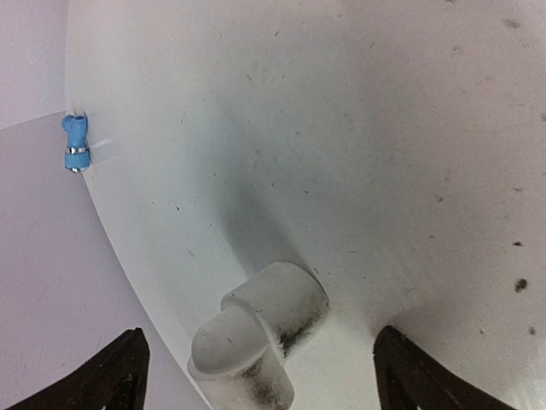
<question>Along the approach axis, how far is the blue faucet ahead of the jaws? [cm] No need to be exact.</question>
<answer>Around 27 cm.</answer>
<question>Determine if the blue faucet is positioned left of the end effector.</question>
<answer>Yes.</answer>
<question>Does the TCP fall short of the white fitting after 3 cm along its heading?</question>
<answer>No.</answer>
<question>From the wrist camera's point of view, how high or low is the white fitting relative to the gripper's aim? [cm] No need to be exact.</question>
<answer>1 cm up.</answer>
